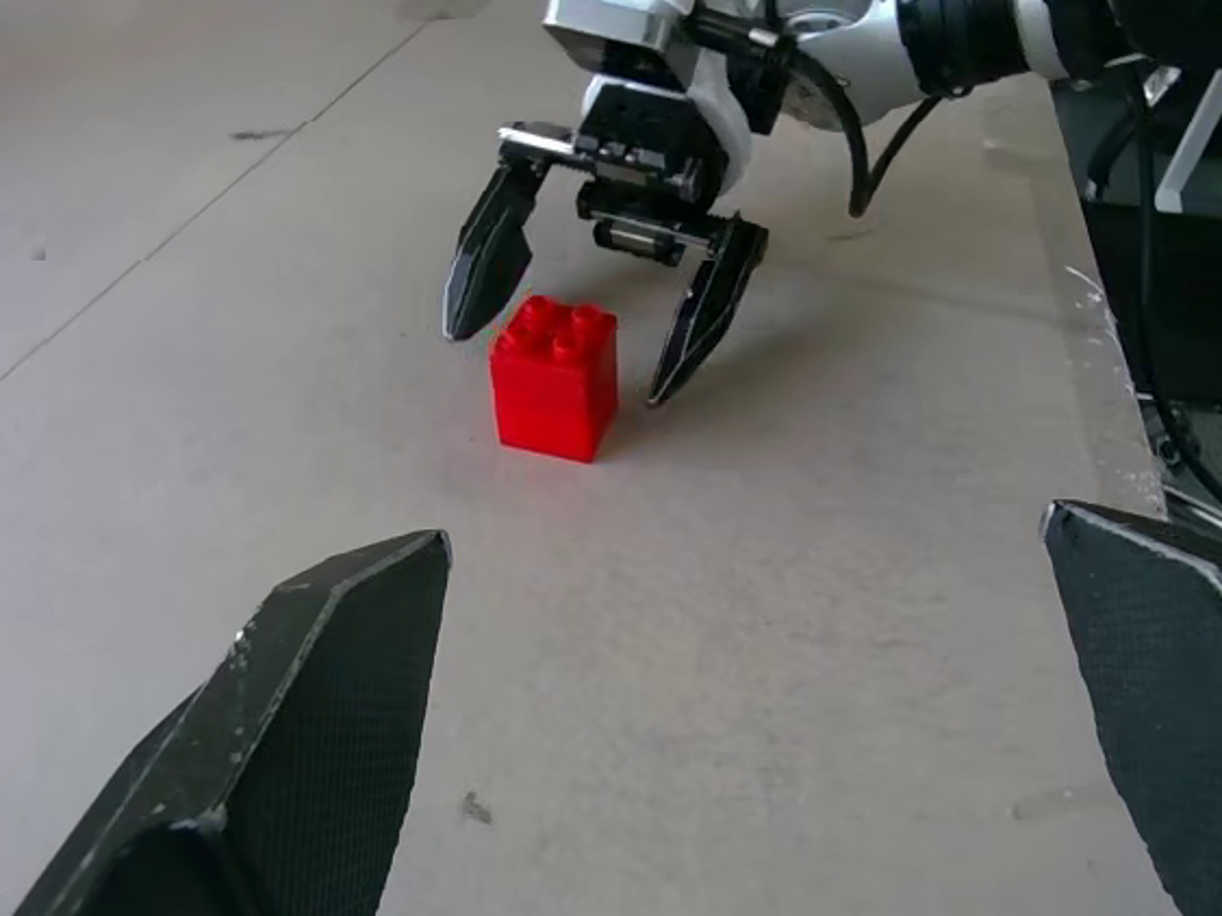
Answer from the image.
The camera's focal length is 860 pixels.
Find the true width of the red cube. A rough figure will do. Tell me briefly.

Around 4 cm, I'd say.

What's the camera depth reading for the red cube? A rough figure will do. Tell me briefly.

26 cm or so.

